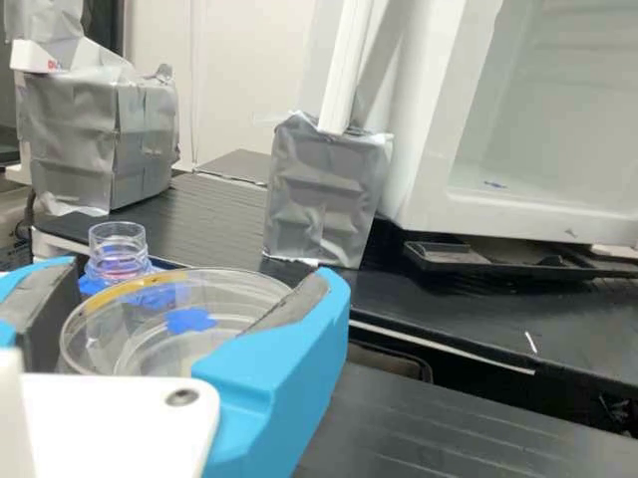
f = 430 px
Estimate the true distance between pixel 373,296 and pixel 361,267. I need it in centimeters. Answer: 5.4 cm
Range to pixel 518,235? I need it in centimeters. Answer: 42.7 cm
Pixel 576,229 or pixel 289,184, farther from camera? Answer: pixel 576,229
Please report the distance between the lens and pixel 373,296. I need it in centimeters. Answer: 33.9 cm
How far away does pixel 361,267 sit from the point where this was shot? I need it in centimeters. Answer: 39.0 cm
How far away does pixel 570,417 sit from the point where this was shot? I need it in centimeters. Answer: 30.3 cm
